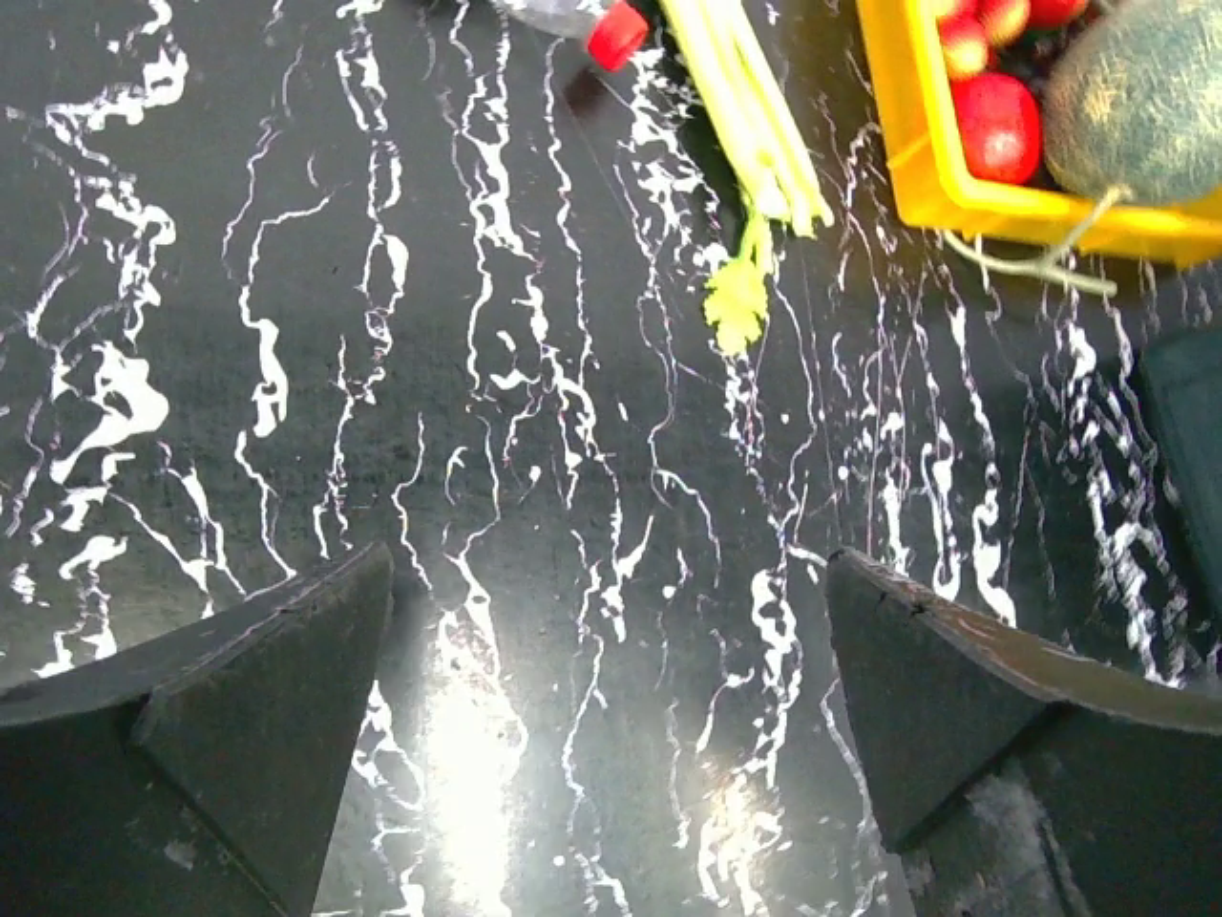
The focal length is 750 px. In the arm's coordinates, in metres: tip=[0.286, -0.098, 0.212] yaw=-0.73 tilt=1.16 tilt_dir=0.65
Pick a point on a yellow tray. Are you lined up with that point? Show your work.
Yellow tray: at (940, 195)
Where the gripper would land, going straight down: (426, 614)
Gap right in the image ≈ 0.290 m
Gap up in the image ≈ 0.264 m
Image right, in the arm's axes = (cos(yaw), sin(yaw)) = (cos(-0.73), sin(-0.73)) = (0.745, -0.667)
Image up, in the arm's axes = (-sin(yaw), cos(yaw)) = (0.667, 0.745)
Move = gap right × image right + gap up × image up = 0.290 × (0.745, -0.667) + 0.264 × (0.667, 0.745) = (0.392, 0.003) m
Target = tip + move = (0.286, -0.098) + (0.392, 0.003) = (0.678, -0.095) m
Length of the move = √(0.392² + 0.003²) = 0.392 m
Lined up (within 0.02 m)? 0.392 ≥ 0.02, so no
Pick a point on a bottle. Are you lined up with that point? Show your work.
Bottle: at (613, 29)
Where the gripper would land, going straight down: (426, 614)
Gap right in the image ≈ 0.068 m
Gap up in the image ≈ 0.304 m
Image right, in the arm's axes = (cos(yaw), sin(yaw)) = (cos(-0.73), sin(-0.73)) = (0.745, -0.667)
Image up, in the arm's axes = (-sin(yaw), cos(yaw)) = (0.667, 0.745)
Move = gap right × image right + gap up × image up = 0.068 × (0.745, -0.667) + 0.304 × (0.667, 0.745) = (0.253, 0.181) m
Target = tip + move = (0.286, -0.098) + (0.253, 0.181) = (0.539, 0.083) m
Length of the move = √(0.253² + 0.181²) = 0.311 m
Lined up (within 0.02 m)? 0.311 ≥ 0.02, so no
